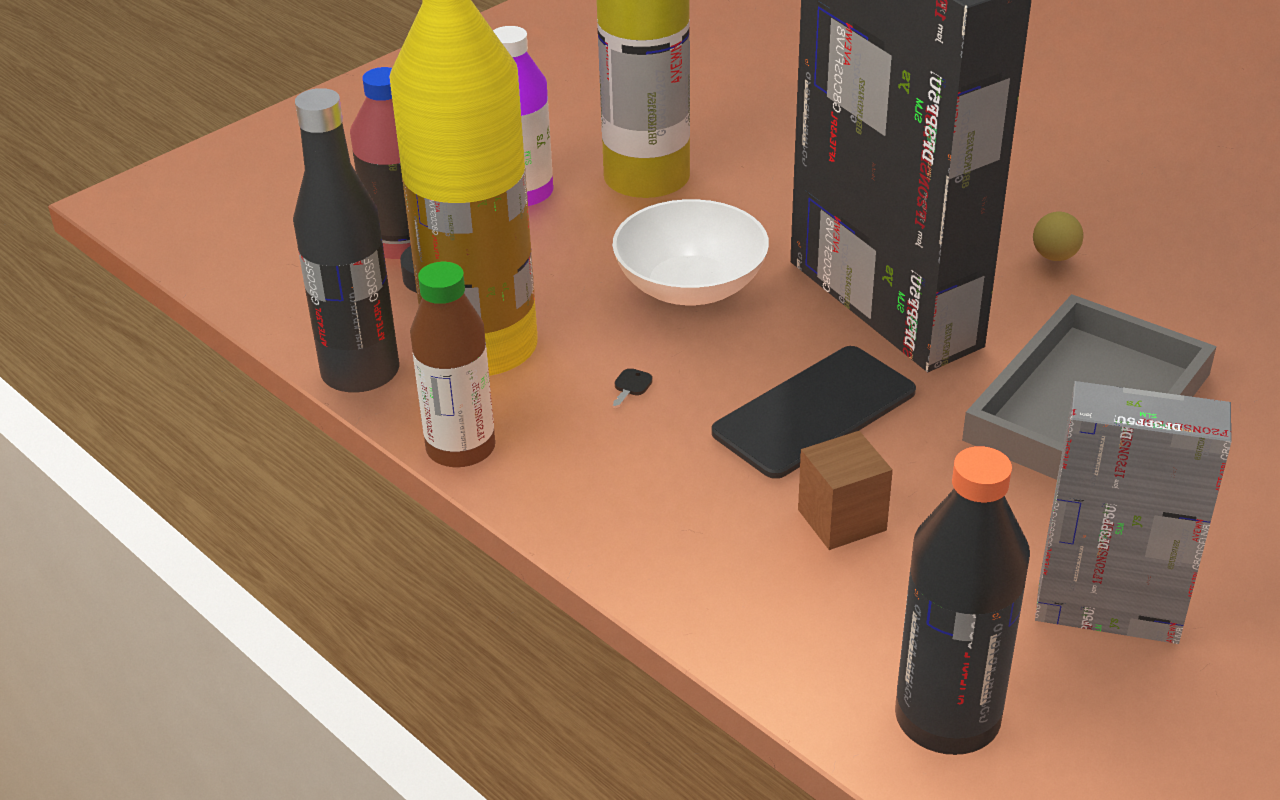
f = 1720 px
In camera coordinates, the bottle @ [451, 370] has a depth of 1162mm.
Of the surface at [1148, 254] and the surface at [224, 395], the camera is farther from the surface at [224, 395].
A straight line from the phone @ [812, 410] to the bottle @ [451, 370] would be 267mm long.
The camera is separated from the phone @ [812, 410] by 1245mm.
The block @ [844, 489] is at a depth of 1115mm.
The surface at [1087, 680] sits 1053mm from the camera.
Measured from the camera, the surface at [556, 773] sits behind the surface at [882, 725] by 983mm.
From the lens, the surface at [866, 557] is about 1139mm away.
